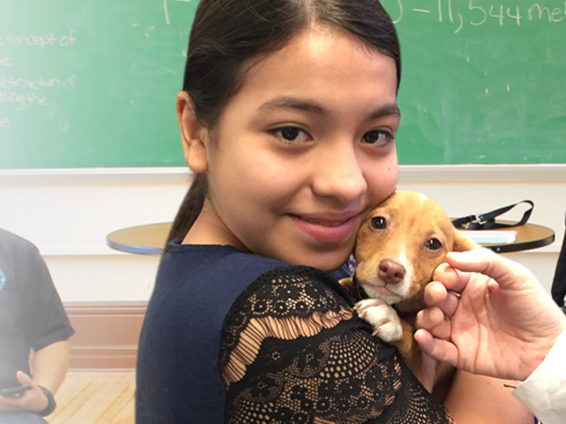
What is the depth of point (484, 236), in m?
2.408
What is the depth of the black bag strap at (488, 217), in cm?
265.8
